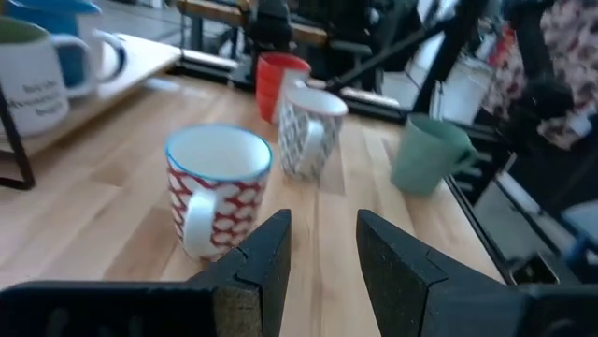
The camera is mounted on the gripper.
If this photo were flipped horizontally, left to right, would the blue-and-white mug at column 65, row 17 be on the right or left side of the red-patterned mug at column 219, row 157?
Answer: right
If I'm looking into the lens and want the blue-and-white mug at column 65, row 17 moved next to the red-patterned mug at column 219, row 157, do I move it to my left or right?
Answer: left
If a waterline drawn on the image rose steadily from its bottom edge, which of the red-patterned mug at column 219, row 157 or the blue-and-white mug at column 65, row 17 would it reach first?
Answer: the red-patterned mug
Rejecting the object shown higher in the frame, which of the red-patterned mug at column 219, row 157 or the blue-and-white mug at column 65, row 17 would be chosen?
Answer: the red-patterned mug
